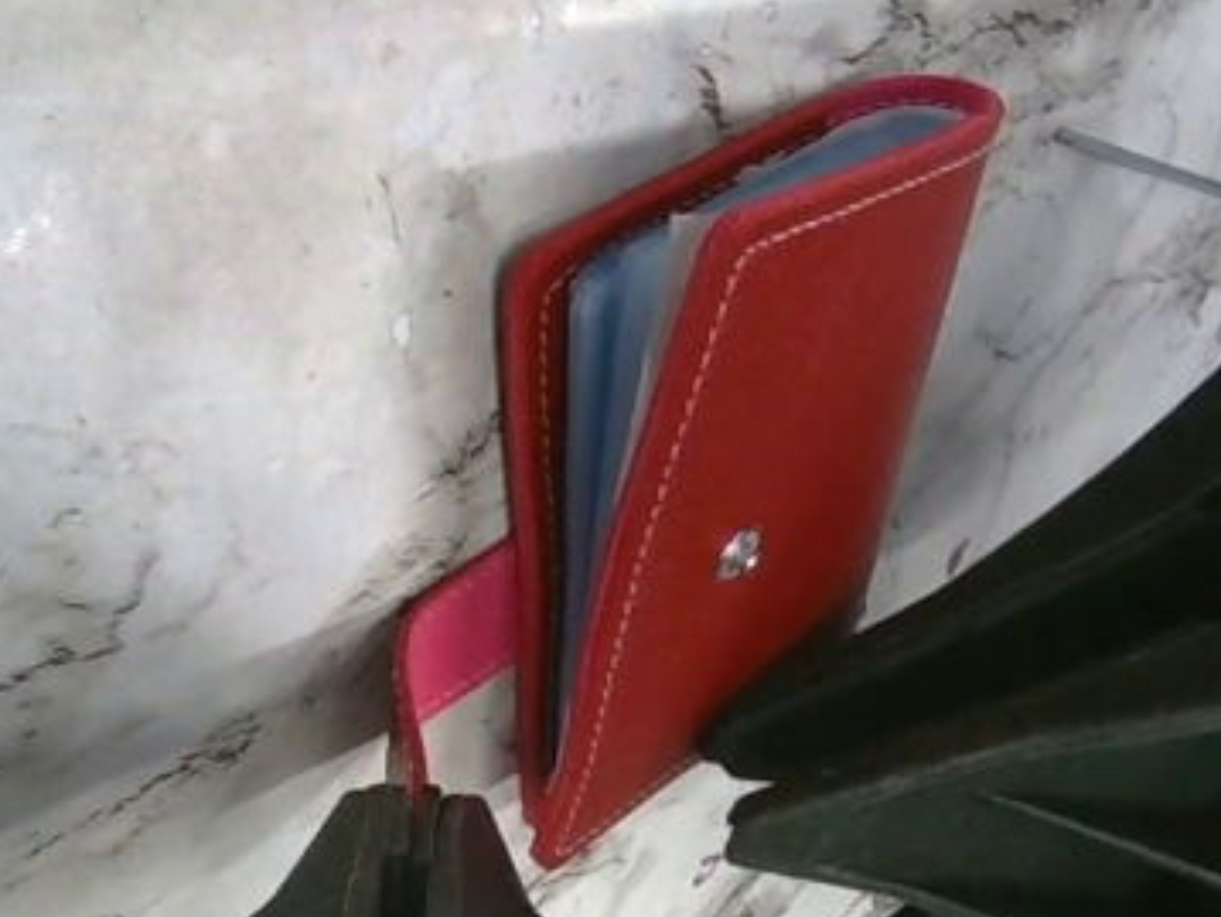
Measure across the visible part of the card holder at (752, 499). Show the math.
Actual size ≈ 10.5 cm
Edge pixels: (561, 861), (773, 120)
Apparent size = √((773 - 561)² + (861 - 120)²) = 771 px
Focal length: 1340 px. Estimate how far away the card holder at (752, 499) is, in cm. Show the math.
Depth = focal length · actual size / apparent size = 1340 · 10.5 / 771 = 18.2 cm
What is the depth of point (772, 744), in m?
0.213
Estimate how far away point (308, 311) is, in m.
0.138
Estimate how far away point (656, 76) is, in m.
0.157
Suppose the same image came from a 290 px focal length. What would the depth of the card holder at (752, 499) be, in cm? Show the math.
Depth = focal length · actual size / apparent size = 290 · 10.5 / 771 = 3.9 cm
